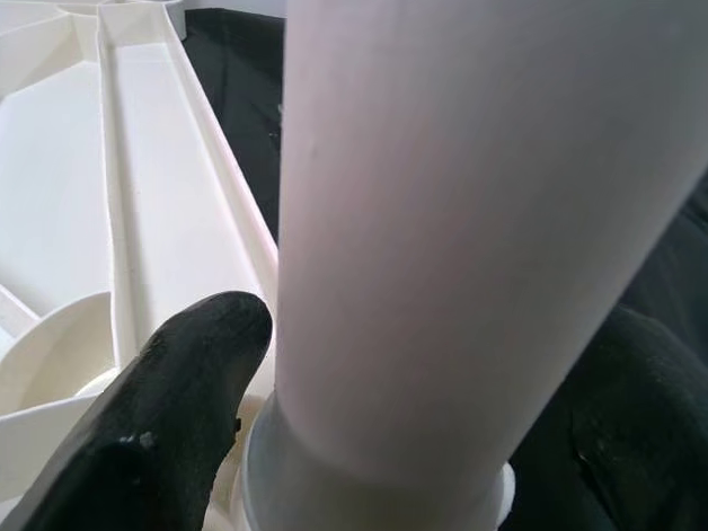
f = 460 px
The actual distance between the spot at <368, 375> and the spot at <647, 364> is close to 4.2 cm.
The z-distance from the camera to the spot at <368, 375> is 5.9 cm.
Measured from the camera, the spot at <363, 290> is 5.6 cm away.
The distance between the lens and the spot at <647, 364> is 6.7 cm.
